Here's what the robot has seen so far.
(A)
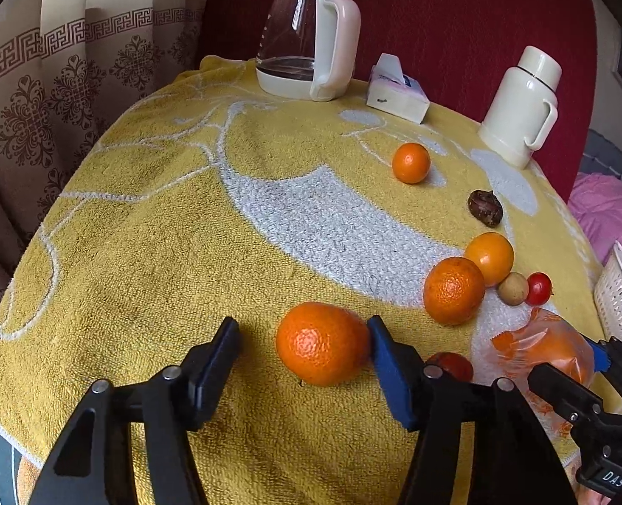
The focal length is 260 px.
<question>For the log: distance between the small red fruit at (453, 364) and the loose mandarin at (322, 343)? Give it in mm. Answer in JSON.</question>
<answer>{"answer_mm": 69}</answer>
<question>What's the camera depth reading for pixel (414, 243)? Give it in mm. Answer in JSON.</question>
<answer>{"answer_mm": 180}</answer>
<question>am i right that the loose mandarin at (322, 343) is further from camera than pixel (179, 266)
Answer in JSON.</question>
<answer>{"answer": false}</answer>
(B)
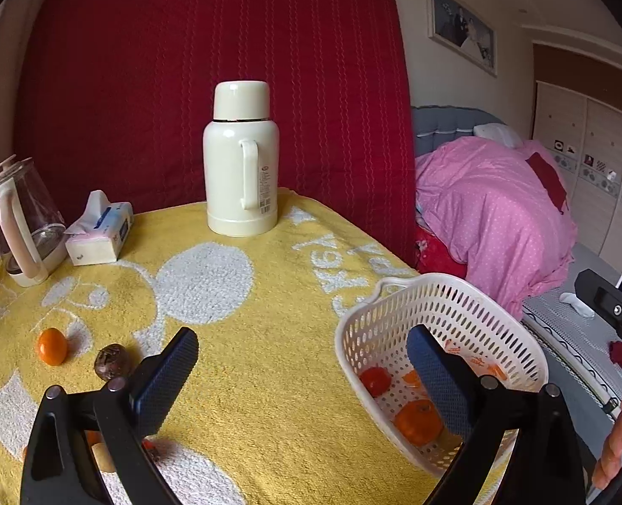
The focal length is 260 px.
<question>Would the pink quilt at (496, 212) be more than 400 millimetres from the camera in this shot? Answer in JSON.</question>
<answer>{"answer": true}</answer>
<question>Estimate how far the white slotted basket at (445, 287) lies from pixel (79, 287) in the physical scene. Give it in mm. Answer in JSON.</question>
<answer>{"answer_mm": 459}</answer>
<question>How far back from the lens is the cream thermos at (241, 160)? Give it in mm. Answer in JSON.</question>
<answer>{"answer_mm": 344}</answer>
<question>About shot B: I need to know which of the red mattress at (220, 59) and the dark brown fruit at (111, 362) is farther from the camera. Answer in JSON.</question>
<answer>{"answer": "red mattress"}</answer>
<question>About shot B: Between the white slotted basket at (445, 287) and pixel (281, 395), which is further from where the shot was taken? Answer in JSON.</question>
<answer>{"answer": "white slotted basket at (445, 287)"}</answer>
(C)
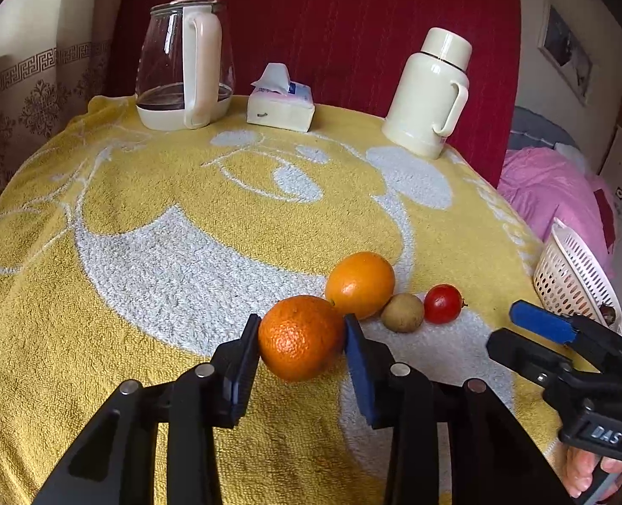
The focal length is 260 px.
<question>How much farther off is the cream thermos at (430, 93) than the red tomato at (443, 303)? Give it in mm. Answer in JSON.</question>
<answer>{"answer_mm": 184}</answer>
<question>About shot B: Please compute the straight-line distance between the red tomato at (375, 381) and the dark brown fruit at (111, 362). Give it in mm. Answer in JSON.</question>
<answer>{"answer_mm": 235}</answer>
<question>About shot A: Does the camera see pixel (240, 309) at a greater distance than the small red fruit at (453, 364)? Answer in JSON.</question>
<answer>{"answer": true}</answer>
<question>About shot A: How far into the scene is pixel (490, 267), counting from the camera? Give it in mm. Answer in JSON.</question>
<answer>{"answer_mm": 146}</answer>
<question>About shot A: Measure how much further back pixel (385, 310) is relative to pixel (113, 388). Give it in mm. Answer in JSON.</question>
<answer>{"answer_mm": 83}</answer>
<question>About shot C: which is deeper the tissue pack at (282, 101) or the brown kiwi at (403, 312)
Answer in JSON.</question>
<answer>{"answer": "tissue pack"}</answer>
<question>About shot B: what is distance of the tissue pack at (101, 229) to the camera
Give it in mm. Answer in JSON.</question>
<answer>{"answer_mm": 303}</answer>
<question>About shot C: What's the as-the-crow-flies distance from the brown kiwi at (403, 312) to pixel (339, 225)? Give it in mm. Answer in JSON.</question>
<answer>{"answer_mm": 99}</answer>
